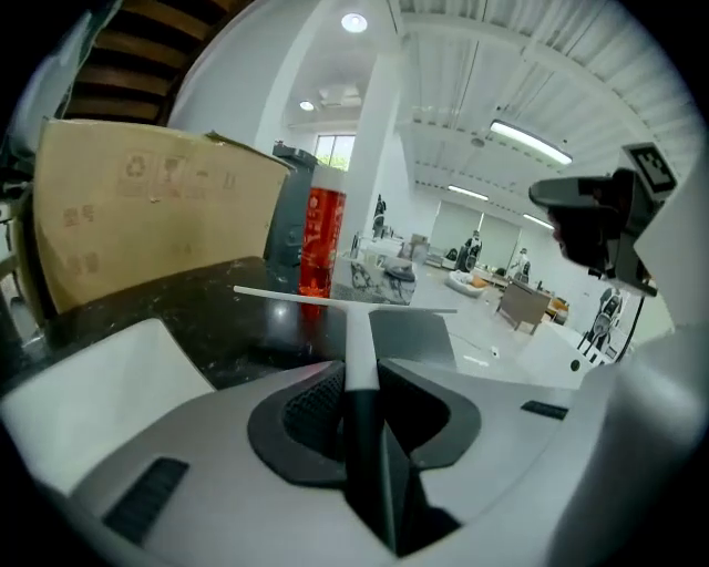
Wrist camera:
Query: Compare the depth of the point at (350, 207) and the point at (224, 230); which is closer to the camera?
Result: The point at (224, 230)
Query: How far does the camera sit from the point at (343, 233)?
Result: 1.35 m
Query: Depth reading at the point at (348, 240)?
Result: 1.35 m
Query: I want to know how far the point at (376, 188) is from the camera.
Result: 1.23 m
Query: Can you tell how far the point at (357, 188) is from the camera?
Result: 1.22 m
Query: How far into the scene is the point at (453, 164), counting from the camera?
Result: 3.26 m
